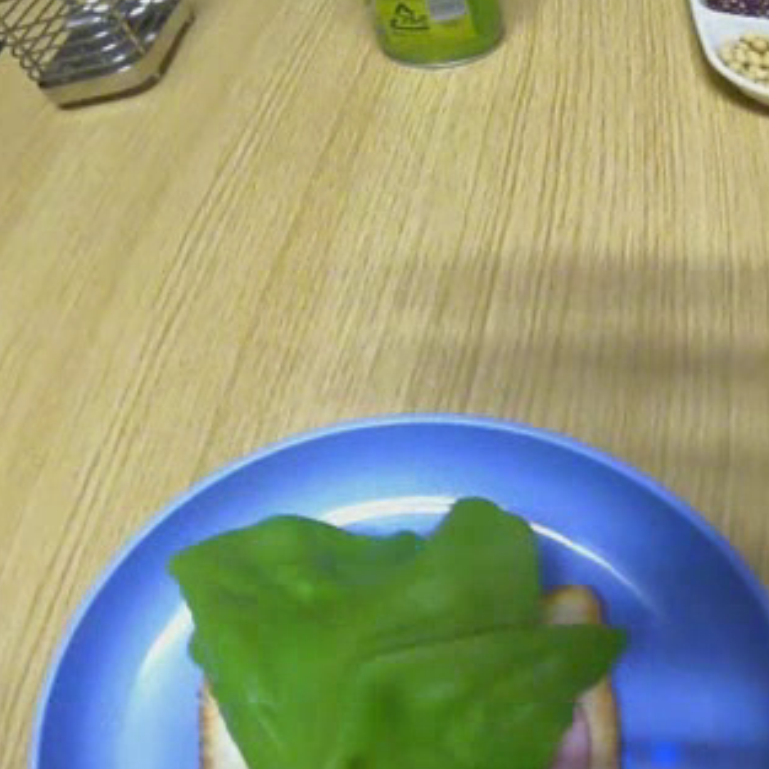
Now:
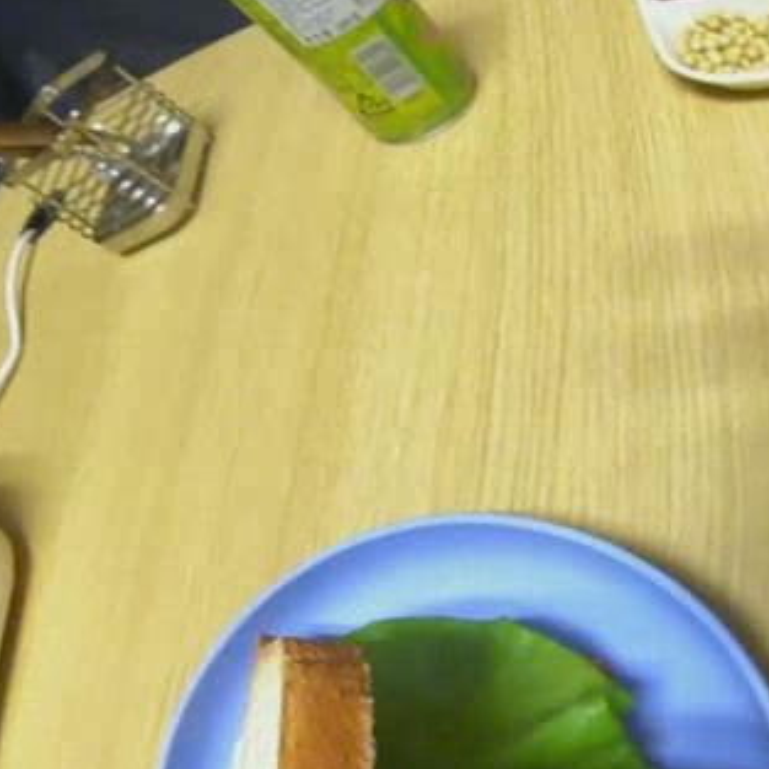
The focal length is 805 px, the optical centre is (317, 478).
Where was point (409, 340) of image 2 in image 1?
[394, 247]
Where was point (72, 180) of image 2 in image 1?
[39, 18]
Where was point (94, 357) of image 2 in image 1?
[3, 206]
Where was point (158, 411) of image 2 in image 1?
[75, 271]
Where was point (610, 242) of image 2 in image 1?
[626, 202]
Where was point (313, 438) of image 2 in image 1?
[266, 325]
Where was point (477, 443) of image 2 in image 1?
[461, 360]
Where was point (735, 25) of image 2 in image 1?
out of view
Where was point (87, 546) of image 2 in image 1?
out of view
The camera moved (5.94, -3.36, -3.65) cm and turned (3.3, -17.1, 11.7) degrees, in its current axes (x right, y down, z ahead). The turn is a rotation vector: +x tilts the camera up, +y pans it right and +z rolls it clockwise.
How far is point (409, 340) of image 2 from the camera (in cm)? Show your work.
Same point in image 1: (394, 247)
Lens distortion: too large to triangulate
Depth ≈ 31.9 cm
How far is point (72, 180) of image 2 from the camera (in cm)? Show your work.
Same point in image 1: (39, 18)
Lens distortion: too large to triangulate
Depth ≈ 43.0 cm
